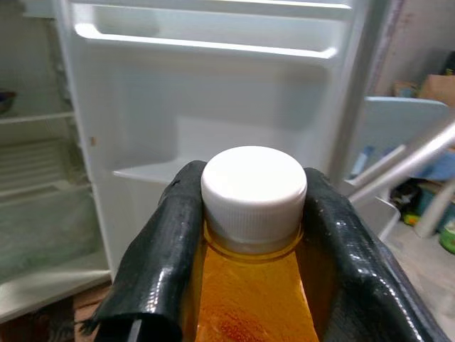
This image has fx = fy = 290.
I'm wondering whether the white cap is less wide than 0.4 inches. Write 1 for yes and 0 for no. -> 0
